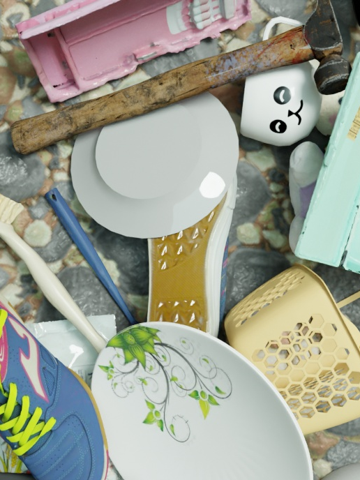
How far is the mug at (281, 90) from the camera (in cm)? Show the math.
Opposite edges: (292, 19), (276, 146)
Real span parallel to the image plane ~ 12.7 cm
Apparent span = sqrt((292 - 276)**2 + (146 - 19)**2) = 128 px
Focal length ~ 640 px
Depth = focal length * real span / apparent span = 640 * 12.7 / 128 = 63.5 cm
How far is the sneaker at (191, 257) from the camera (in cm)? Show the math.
Opposite edges: (234, 178), (215, 336)
Real span parallel to the image plane ~ 16.0 cm
Apparent span = sqrt((234 - 215)**2 + (336 - 178)**2) = 159 px
Depth = focal length * real span / apparent span = 640 * 16.0 / 159 = 64.4 cm
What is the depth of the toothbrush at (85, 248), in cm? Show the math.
Opposite edges: (49, 190), (133, 324)
Real span parallel to the image plane ~ 16.3 cm
Apparent span = sqrt((133 - 49)**2 + (324 - 190)**2) = 158 px
Depth = focal length * real span / apparent span = 640 * 16.3 / 158 = 66.0 cm
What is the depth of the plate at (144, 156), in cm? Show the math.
Opposite edges: (76, 196), (238, 142)
Real span parallel to the image plane ~ 16.8 cm
Apparent span = sqrt((238 - 76)**2 + (196 - 142)**2) = 171 px
Depth = focal length * real span / apparent span = 640 * 16.8 / 171 = 62.9 cm
